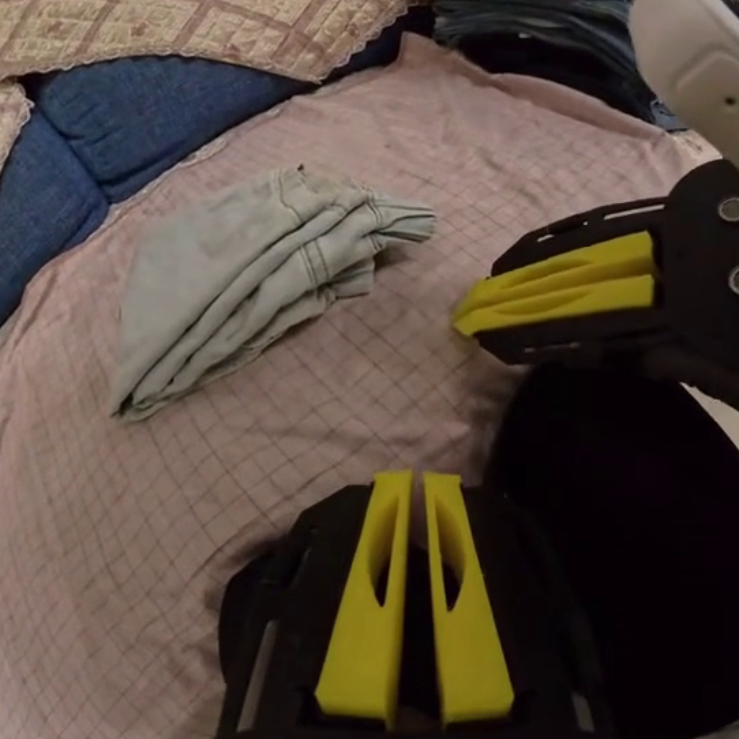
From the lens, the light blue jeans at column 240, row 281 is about 35.5 centimeters away.
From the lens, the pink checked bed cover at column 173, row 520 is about 30.7 centimeters away.
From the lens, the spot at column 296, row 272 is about 35.8 centimeters away.
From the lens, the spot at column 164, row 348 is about 35.0 centimeters away.
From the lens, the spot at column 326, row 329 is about 39.5 centimeters away.
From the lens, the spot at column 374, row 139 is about 61.7 centimeters away.
